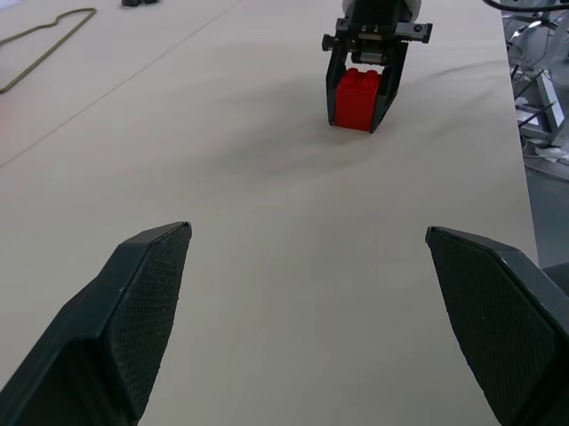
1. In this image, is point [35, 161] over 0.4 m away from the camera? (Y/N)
N
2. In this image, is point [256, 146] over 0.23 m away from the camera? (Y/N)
Y
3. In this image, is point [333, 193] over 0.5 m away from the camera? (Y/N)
N
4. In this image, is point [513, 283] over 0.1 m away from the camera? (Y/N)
N
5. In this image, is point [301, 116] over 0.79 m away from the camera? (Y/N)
N
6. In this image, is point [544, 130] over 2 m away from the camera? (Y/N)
N
